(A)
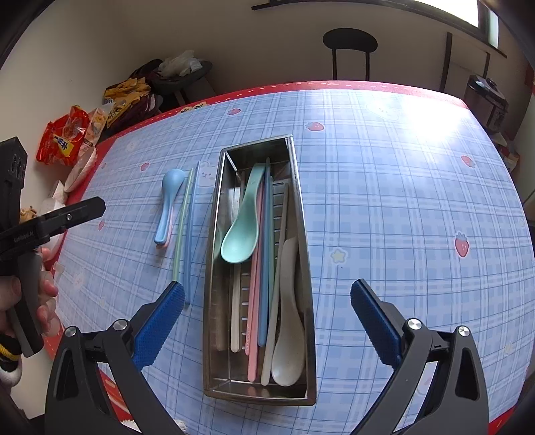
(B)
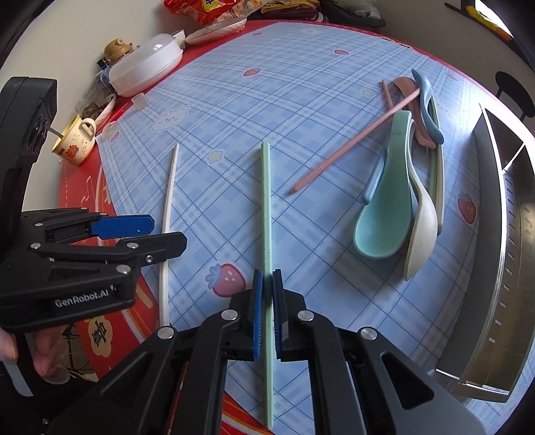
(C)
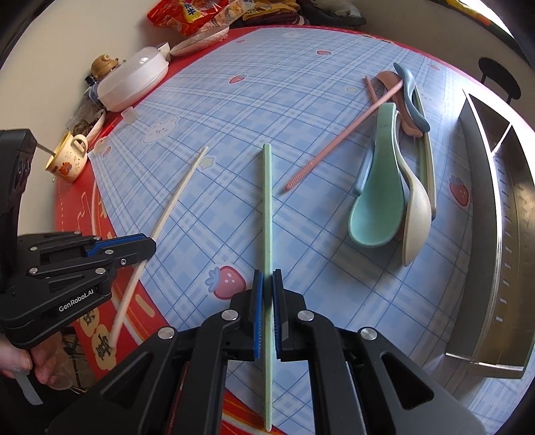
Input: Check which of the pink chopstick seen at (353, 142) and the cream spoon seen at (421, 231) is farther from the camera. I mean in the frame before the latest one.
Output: pink chopstick
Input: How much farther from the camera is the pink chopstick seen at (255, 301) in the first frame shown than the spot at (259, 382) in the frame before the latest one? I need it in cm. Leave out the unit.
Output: 9.1
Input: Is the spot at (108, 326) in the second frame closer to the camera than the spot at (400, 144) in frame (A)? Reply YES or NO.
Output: YES
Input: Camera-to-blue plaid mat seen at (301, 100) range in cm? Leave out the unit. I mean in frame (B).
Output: 19.9
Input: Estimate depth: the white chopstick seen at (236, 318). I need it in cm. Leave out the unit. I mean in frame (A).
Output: 19.3
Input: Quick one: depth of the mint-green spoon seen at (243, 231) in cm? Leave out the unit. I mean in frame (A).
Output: 22.4
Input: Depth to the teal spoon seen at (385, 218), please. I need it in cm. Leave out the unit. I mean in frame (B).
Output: 11.7
